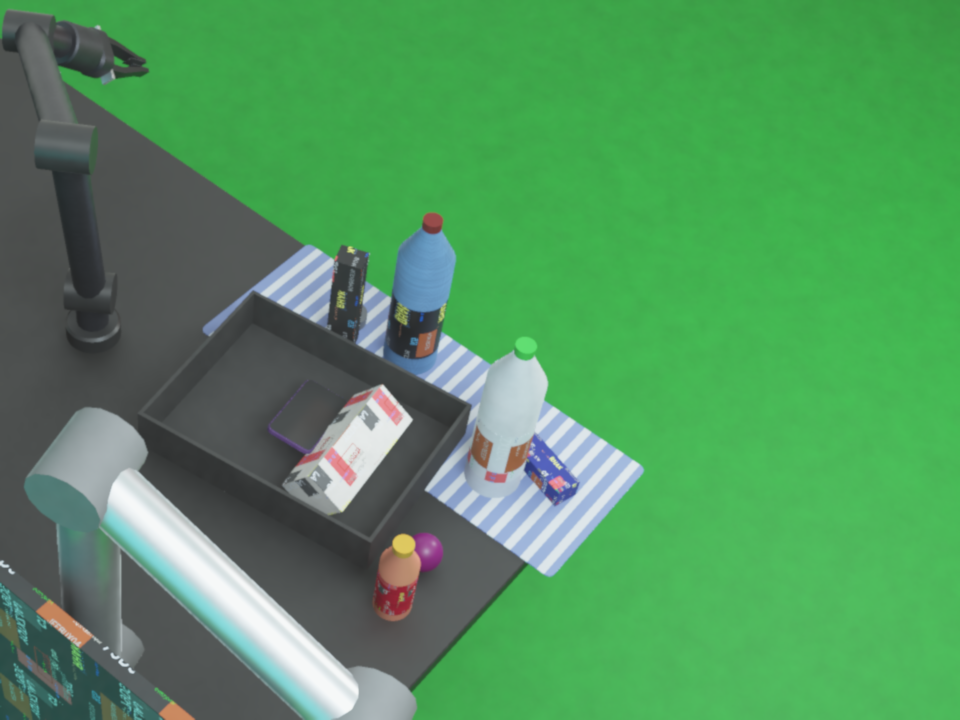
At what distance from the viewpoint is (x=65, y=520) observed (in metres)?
1.607

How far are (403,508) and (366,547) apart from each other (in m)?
0.100

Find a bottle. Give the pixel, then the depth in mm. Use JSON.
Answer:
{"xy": [396, 579], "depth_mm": 2097}

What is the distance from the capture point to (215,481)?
7.445ft

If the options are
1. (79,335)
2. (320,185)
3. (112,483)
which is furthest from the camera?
(320,185)

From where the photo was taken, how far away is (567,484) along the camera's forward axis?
2.330 meters

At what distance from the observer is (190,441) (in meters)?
2.233

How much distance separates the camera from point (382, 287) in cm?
356.3

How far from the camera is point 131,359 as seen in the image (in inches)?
94.84

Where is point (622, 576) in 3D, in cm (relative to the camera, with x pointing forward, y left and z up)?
(315.3, -29.2, -44.4)

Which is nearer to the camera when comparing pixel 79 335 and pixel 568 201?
pixel 79 335

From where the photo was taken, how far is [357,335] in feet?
8.155

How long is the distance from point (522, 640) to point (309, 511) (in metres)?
0.953

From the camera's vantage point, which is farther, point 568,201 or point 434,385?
point 568,201

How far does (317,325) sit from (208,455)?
0.973 ft

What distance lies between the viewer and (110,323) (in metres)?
2.404

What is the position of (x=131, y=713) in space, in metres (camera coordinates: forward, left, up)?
(1.685, 0.382, -0.387)

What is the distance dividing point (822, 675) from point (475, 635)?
70.1 cm
